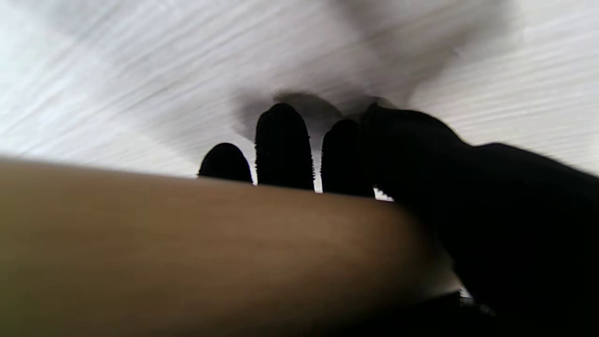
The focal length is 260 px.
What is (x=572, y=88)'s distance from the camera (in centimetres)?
8.3

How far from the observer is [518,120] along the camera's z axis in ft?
0.330

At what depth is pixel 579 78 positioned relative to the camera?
8.0cm

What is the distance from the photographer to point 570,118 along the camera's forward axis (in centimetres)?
9.8

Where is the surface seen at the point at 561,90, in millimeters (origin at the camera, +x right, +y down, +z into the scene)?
(87, -26, 85)

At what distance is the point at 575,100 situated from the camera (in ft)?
0.291

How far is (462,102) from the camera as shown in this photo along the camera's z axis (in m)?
0.092

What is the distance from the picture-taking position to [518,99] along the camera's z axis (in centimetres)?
9.0

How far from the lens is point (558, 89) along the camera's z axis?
8.4 cm

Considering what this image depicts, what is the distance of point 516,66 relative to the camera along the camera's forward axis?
77 millimetres
